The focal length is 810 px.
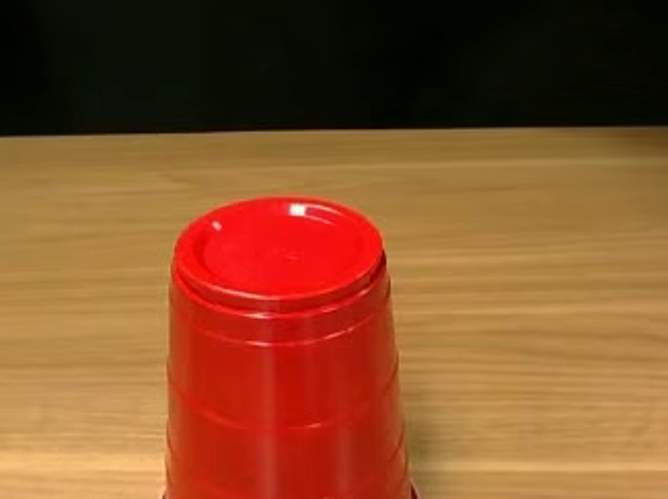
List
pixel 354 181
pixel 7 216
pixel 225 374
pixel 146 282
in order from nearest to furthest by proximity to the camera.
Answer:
pixel 225 374, pixel 146 282, pixel 7 216, pixel 354 181

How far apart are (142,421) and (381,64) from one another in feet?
1.332

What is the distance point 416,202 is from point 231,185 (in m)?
0.122

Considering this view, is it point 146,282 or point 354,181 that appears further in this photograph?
point 354,181

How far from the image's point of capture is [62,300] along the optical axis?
0.412 meters

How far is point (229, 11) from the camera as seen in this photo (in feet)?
2.069

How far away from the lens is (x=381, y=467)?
245mm

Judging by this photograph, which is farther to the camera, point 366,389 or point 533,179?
point 533,179

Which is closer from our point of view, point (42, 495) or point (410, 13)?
point (42, 495)

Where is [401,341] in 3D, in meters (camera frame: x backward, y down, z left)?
(-0.384, 0.044, -0.031)

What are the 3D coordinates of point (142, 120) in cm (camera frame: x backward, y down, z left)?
(-66.7, -10.8, 16.0)

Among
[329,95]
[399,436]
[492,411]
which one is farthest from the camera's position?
[329,95]

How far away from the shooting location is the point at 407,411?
33.9 cm

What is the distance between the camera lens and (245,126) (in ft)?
2.204

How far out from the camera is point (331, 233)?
0.240m

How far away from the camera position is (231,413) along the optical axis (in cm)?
22.1

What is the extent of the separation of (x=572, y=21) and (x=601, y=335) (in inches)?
13.01

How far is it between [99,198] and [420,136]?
0.780ft

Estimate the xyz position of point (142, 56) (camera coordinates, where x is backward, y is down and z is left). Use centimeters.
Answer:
(-64.4, -15.5, 15.4)

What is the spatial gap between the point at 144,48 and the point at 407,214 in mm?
280

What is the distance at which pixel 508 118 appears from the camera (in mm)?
671

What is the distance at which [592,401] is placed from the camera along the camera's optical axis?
34.7 centimetres

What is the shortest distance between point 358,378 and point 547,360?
0.566ft
